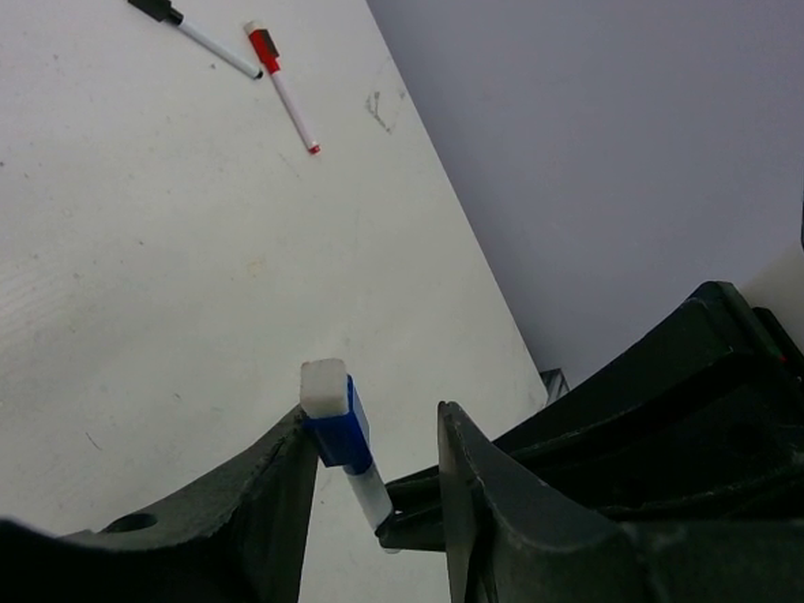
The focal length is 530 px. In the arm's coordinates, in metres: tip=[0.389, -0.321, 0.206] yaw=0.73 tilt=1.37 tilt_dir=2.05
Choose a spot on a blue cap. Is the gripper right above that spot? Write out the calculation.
Blue cap: pixel (341, 423)
Going straight down, the gripper lands at: (85, 468)
Error right in the picture ≈ -0.026 m (measured in the arm's xy plane; from this camera angle, the point appears right of the landing spot)
Error up in the picture ≈ -0.011 m (measured in the arm's xy plane; from this camera angle, the point appears above the landing spot)
Picture right, in the arm's axes = (cos(yaw), sin(yaw)) = (cos(0.73), sin(0.73)) = (0.745, 0.667)
Picture up, in the arm's axes = (-sin(yaw), cos(yaw)) = (-0.667, 0.745)
Move = error right × picture right + error up × picture up = -0.026 × (0.745, 0.667) + (-0.011) × (-0.667, 0.745) = (-0.012, -0.026) m
New position = tip + move = (0.389, -0.321) + (-0.012, -0.026) = (0.377, -0.347) m
Length of the move = √((-0.012)² + (-0.026)²) = 0.029 m
Lined up (within 0.02 m)? 0.029 ≥ 0.02, so no
